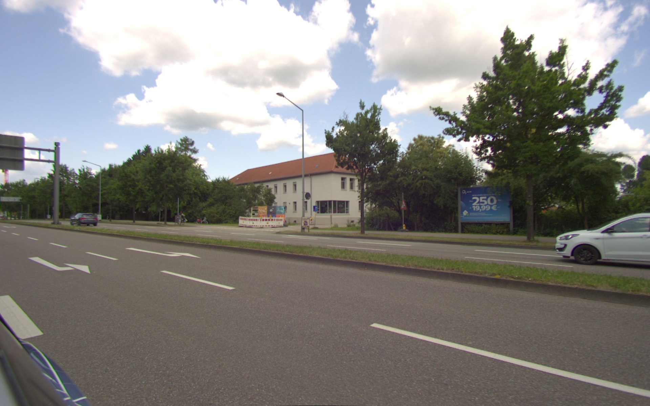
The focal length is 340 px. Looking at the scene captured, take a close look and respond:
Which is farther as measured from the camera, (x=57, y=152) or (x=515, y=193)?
(x=57, y=152)

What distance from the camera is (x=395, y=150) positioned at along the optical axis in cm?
2165

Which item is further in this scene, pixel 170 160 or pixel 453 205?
pixel 170 160

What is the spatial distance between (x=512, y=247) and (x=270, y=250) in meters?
11.2

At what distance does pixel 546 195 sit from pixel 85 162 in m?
65.8

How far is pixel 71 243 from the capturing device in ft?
50.5

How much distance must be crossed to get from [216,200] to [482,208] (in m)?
40.9

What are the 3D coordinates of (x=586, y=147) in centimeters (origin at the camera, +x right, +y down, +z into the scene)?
(1270, -254, 1607)

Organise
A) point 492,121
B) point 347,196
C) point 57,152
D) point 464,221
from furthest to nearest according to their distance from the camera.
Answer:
point 347,196 → point 57,152 → point 464,221 → point 492,121

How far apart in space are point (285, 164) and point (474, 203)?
2020 inches

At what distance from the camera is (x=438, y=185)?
89.4 ft

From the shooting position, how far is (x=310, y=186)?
57.6 m

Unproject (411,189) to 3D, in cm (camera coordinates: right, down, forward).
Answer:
(751, -98, 2759)

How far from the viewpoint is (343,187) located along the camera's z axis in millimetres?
56362

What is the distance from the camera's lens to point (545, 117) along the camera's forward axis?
16292 millimetres

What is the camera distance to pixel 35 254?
11570mm

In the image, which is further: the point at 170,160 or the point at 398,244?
the point at 170,160

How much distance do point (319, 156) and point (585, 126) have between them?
169 ft

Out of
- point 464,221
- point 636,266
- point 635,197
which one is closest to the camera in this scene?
point 636,266

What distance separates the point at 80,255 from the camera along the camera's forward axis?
442 inches

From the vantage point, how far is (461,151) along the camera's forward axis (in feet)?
86.0

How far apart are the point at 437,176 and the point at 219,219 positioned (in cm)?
3223

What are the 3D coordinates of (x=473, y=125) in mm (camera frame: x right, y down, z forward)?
(7103, -3440, 15644)
